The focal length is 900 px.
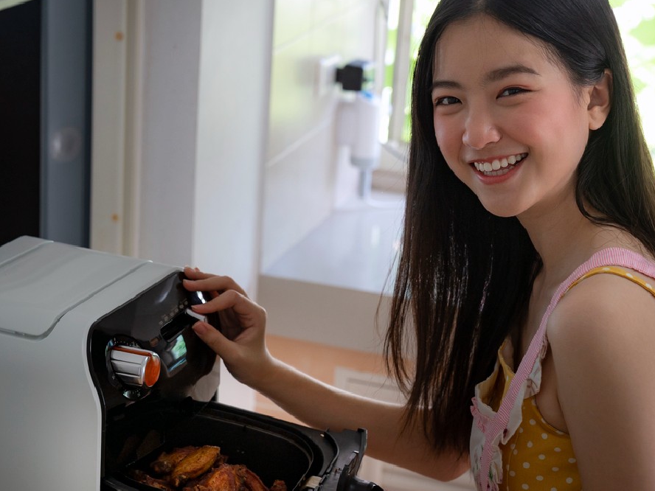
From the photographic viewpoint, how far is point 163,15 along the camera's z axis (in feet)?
4.56

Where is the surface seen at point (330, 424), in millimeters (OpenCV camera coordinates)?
(4, 247, 1246)

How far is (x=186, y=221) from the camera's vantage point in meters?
1.46

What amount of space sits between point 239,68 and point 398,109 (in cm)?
59

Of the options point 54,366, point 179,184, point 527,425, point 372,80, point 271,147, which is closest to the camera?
point 54,366

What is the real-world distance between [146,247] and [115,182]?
13 cm

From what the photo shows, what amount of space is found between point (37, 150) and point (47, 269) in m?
0.43

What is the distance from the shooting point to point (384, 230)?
220 centimetres

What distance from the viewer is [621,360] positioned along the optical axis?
0.88 metres

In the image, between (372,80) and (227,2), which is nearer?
(227,2)

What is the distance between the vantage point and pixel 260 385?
1.19 m

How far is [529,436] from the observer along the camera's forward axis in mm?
1019

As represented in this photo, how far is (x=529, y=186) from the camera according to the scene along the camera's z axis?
99 cm

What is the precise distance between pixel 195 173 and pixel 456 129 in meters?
0.55

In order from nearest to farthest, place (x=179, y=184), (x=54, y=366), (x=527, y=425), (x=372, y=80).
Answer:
(x=54, y=366)
(x=527, y=425)
(x=179, y=184)
(x=372, y=80)

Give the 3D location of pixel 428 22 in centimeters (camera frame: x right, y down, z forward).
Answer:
(12, -27, 107)

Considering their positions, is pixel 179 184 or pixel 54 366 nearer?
pixel 54 366

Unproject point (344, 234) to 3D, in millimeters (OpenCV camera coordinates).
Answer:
(42, -27, 2156)

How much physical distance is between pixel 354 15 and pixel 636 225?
1363mm

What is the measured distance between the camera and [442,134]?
3.42ft

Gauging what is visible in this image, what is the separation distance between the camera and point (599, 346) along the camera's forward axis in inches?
35.1

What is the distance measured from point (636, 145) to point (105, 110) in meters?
0.79

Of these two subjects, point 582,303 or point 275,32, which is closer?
point 582,303
